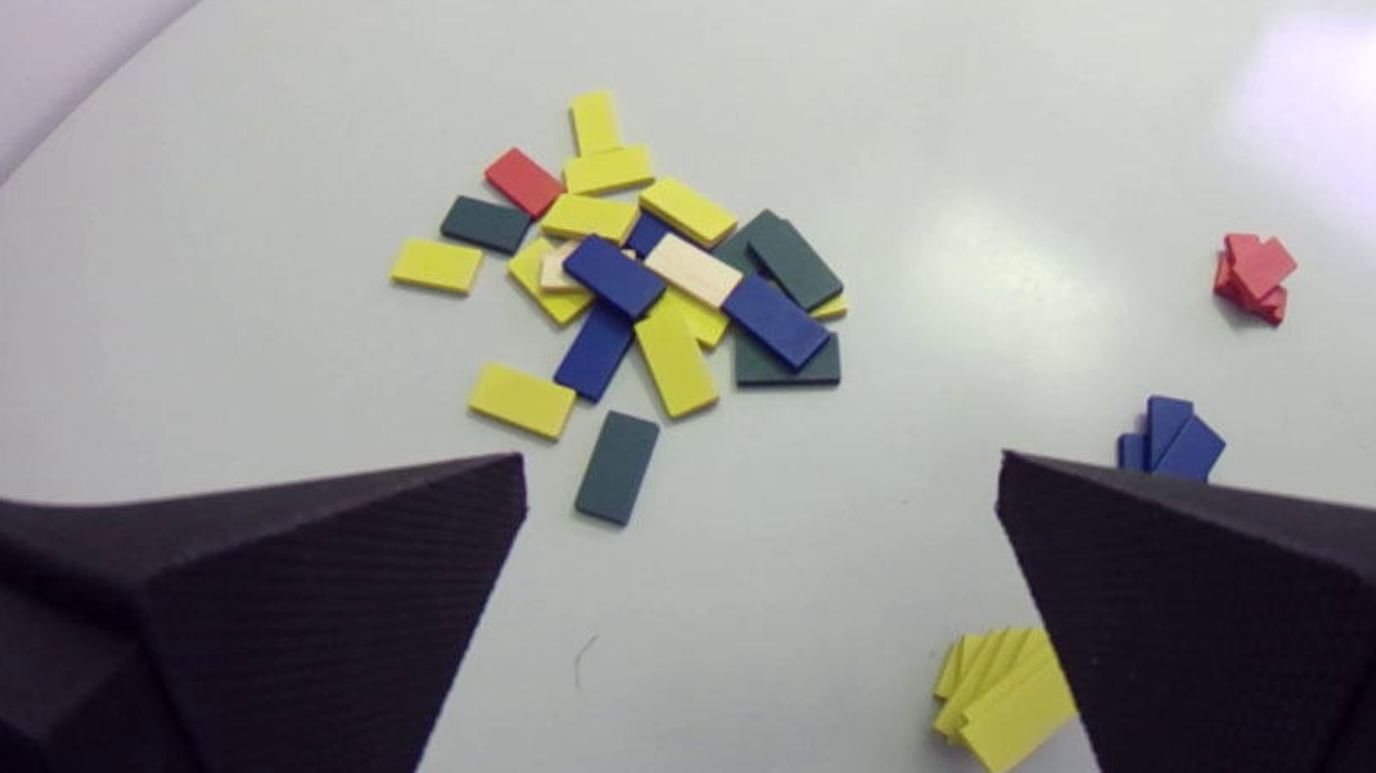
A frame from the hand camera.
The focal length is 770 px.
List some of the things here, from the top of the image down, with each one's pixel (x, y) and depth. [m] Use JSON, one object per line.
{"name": "yellow wooden block", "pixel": [593, 116], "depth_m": 0.377}
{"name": "yellow wooden block", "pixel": [610, 170], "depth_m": 0.358}
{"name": "red wooden block", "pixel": [522, 182], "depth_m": 0.356}
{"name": "yellow wooden block", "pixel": [668, 199], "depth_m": 0.344}
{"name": "yellow wooden block", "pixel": [571, 214], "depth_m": 0.342}
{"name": "yellow wooden block", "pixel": [427, 263], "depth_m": 0.333}
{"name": "blue wooden block", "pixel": [597, 263], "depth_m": 0.320}
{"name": "blue wooden block", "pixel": [760, 307], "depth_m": 0.314}
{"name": "yellow wooden block", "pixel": [671, 355], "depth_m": 0.307}
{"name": "blue wooden block", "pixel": [590, 363], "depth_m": 0.308}
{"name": "yellow wooden block", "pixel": [532, 404], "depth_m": 0.299}
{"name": "blue wooden block", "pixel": [1166, 417], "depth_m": 0.287}
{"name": "blue wooden block", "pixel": [1195, 450], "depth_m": 0.273}

